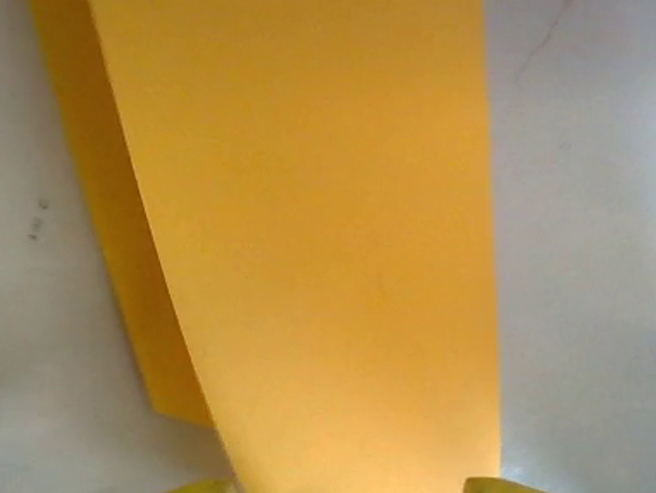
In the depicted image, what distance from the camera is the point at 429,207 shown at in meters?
0.16

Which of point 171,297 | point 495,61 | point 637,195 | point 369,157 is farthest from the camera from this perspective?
point 637,195

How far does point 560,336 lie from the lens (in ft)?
0.71

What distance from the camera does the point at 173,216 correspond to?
0.12 m

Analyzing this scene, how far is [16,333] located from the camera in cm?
10.7

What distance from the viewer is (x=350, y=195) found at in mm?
144

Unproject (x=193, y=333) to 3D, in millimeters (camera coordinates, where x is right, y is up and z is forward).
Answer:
(-25, -16, 126)

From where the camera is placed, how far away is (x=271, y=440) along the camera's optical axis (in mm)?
143

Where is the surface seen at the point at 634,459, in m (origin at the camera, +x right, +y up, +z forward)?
(0.129, -0.090, 0.280)

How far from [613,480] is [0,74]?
0.875 feet

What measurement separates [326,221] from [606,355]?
0.15 m

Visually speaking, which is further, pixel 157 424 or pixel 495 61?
pixel 495 61

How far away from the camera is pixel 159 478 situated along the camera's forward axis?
13.1 cm

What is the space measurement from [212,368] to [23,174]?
0.05 meters

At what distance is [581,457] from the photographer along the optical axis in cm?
24.7

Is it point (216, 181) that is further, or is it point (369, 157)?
point (369, 157)

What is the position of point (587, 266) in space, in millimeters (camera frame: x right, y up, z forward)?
(84, -6, 218)

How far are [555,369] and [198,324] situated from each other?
0.14m

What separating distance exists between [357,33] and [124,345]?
0.247ft

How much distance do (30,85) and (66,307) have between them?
3.6 centimetres

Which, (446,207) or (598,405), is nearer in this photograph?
(446,207)

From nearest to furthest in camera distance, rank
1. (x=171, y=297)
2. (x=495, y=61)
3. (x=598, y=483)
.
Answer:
(x=171, y=297)
(x=495, y=61)
(x=598, y=483)

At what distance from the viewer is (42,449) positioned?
11.4 centimetres
